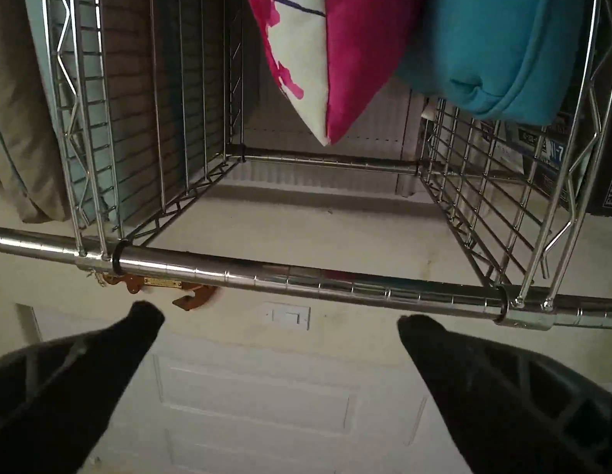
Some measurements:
the point at (257, 418) camera distance - 1.158 m
far object the point at (141, 88) vs the point at (497, 58) - the point at (141, 88)
estimated 3D distance, the point at (497, 58) to the point at (439, 32) - 0.049 m
depth to the point at (265, 361) - 1.047 m
camera-to-point at (56, 68) distance - 0.242 m
the point at (404, 244) depth estimate - 0.821 m
